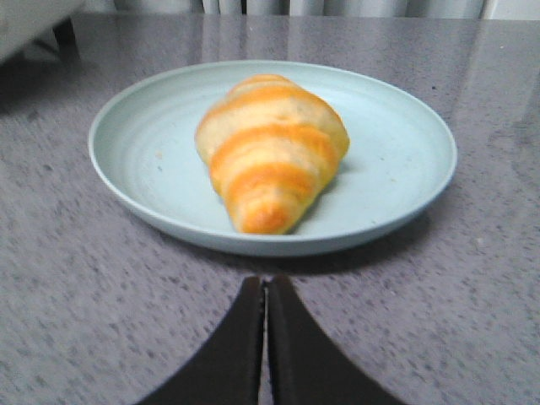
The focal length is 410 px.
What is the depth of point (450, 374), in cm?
14.9
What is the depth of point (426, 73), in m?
0.403
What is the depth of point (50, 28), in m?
0.356
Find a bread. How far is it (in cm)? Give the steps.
Position in the image: (272, 143)
Edge pixels: (223, 201), (311, 93)
Apparent span = sqrt((311 - 223)^2 + (201 - 93)^2) = 139 px
Physical span ≈ 7.3 cm
Distance = focal length * physical span / apparent span = 410 * 7.3 / 139 = 21.5 cm
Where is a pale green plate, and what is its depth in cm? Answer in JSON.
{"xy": [398, 164], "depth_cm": 25.3}
